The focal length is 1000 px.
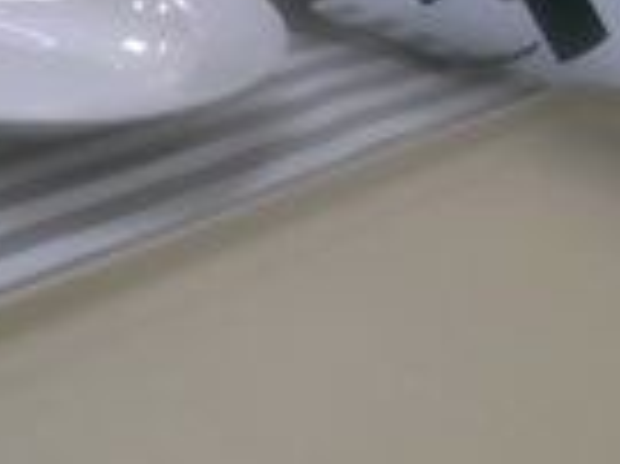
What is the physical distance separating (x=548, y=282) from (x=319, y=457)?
4.94 inches

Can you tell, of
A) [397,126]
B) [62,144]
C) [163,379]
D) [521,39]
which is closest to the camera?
[163,379]

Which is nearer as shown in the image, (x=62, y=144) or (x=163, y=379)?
(x=163, y=379)

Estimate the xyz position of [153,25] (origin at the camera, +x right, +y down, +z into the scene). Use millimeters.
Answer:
(-66, -85, 418)

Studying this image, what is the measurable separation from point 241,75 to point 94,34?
10.1cm

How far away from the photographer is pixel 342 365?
0.270m

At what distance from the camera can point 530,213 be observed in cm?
37.2

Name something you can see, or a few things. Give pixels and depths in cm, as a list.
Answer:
- beige tray (443, 443): 25.2 cm

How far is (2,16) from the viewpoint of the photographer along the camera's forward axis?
0.419m

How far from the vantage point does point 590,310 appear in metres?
0.323

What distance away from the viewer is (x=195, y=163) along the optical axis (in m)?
0.356

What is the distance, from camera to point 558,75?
51.6cm

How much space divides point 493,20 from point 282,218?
293 millimetres

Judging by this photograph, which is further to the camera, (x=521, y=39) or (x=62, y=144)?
(x=521, y=39)

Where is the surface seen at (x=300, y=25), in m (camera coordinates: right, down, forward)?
(-0.007, -0.100, 0.503)

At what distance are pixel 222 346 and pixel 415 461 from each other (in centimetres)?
5.8

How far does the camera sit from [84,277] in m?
0.260

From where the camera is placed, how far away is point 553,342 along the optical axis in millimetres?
303
